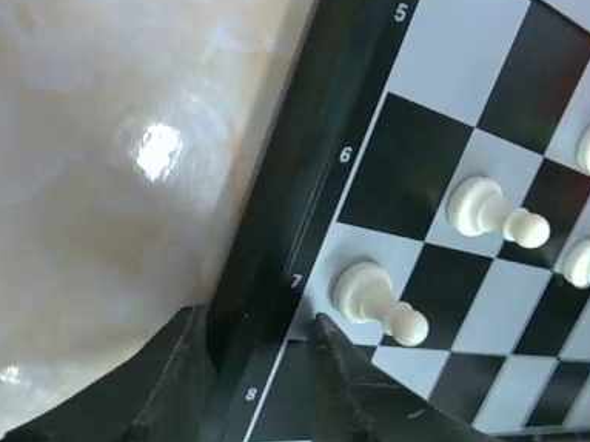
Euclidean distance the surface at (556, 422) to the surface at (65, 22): 23.6 cm
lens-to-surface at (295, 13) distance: 13.5 cm
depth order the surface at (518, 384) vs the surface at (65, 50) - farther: the surface at (518, 384)
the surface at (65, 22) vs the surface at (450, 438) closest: the surface at (450, 438)
